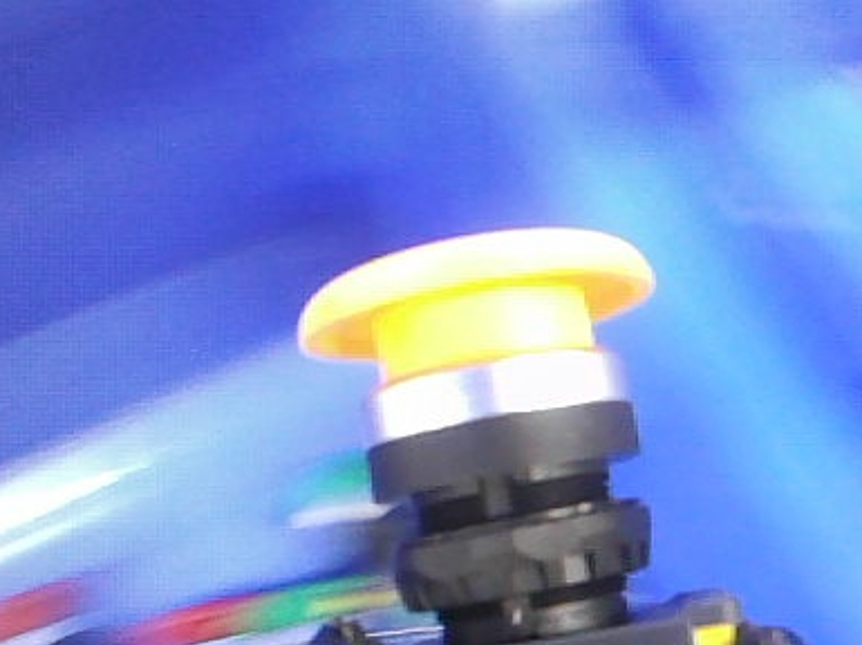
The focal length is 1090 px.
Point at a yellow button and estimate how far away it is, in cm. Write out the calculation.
Location: (482, 298)
Edge pixels: (301, 330), (649, 270)
Span in pixels = √((649 − 301)² + (330 − 270)²) = 353 px
Real span ≈ 3.7 cm
Distance = focal length × real span ÷ span in pixels = 1090 × 3.7 ÷ 353 = 11.4 cm
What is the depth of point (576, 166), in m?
0.263
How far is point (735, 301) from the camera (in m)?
0.258
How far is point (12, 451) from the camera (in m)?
0.386
